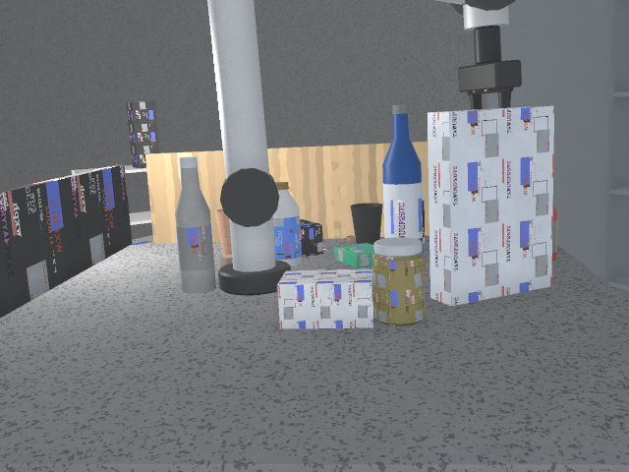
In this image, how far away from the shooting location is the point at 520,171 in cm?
103.0

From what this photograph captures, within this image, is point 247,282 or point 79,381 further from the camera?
point 247,282

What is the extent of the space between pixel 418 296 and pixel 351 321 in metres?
0.098

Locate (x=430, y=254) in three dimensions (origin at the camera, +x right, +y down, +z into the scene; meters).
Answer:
(0.180, 0.028, 1.045)

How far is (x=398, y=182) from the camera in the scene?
1.304 metres

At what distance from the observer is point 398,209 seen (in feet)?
4.311

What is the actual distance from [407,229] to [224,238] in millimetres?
367

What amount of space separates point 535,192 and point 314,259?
493 mm

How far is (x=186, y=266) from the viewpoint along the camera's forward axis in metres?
1.154

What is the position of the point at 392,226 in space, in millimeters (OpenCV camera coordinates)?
(154, -18, 1327)

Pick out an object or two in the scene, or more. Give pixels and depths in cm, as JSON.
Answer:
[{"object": "bottle", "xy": [287, 227], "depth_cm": 131.1}, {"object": "jar", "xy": [399, 281], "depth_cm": 91.5}, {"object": "cup", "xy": [367, 221], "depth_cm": 142.2}]

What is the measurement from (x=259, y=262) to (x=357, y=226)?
1.146 ft

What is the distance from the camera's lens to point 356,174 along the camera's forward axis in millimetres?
1781

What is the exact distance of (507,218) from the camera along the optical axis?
1.033m

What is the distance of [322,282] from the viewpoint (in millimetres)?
927

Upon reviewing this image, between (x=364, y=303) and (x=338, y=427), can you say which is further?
(x=364, y=303)

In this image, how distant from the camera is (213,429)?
656 mm
